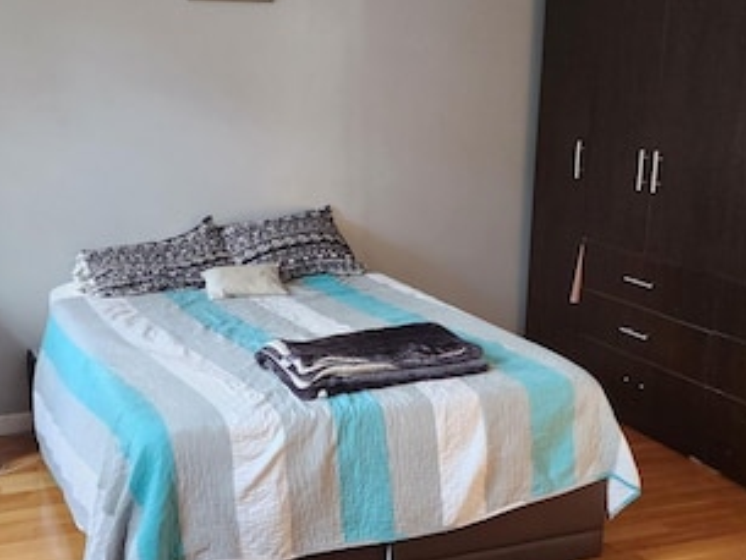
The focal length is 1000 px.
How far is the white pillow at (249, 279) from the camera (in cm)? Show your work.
Edge pixels: (204, 283), (282, 278)
Real span ≈ 28.4 cm
Apparent span = √((282 - 204)² + (283 - 278)²) = 78 px
Distance from the camera = focal length × real span / apparent span = 1000 × 28.4 / 78 = 364.1 cm
